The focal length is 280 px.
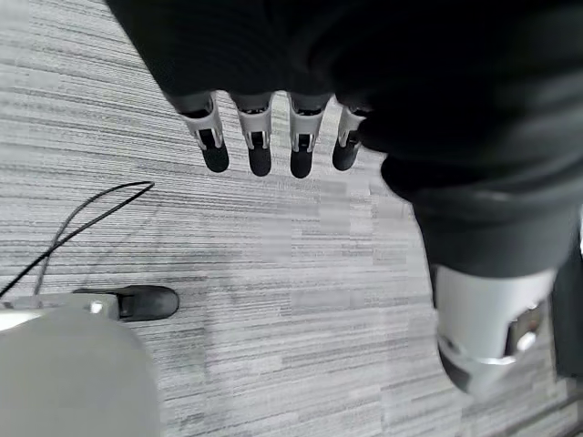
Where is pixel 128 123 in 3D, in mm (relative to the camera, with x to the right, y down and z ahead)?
(-351, -235, 598)

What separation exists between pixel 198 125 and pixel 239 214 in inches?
21.58

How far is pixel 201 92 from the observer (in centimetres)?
8.6

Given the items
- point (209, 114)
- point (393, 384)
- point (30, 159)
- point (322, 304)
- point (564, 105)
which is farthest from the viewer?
point (393, 384)

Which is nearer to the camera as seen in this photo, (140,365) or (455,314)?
(455,314)

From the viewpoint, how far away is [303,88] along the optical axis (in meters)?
0.078

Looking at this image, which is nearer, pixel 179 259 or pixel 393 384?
pixel 179 259

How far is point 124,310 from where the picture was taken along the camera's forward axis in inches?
20.72

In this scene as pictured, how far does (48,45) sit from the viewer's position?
555 millimetres

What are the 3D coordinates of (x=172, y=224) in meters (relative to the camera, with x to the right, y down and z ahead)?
(-0.265, -0.024, 0.609)

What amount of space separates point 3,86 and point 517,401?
1753 millimetres

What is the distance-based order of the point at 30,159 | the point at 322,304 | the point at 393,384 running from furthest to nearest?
1. the point at 393,384
2. the point at 322,304
3. the point at 30,159

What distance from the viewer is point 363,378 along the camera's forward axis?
77.2cm

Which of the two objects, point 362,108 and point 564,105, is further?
point 362,108

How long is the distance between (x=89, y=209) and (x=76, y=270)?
0.388ft

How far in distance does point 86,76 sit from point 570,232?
77.7cm

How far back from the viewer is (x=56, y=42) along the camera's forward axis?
0.562 meters

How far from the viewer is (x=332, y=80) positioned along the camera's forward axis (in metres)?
0.060

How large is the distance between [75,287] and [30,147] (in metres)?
0.272

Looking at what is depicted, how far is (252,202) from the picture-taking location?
685 mm

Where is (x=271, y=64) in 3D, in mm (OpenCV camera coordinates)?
(-6, -42, 69)

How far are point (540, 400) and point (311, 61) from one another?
1.647 metres

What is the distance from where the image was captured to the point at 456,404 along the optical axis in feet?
3.047
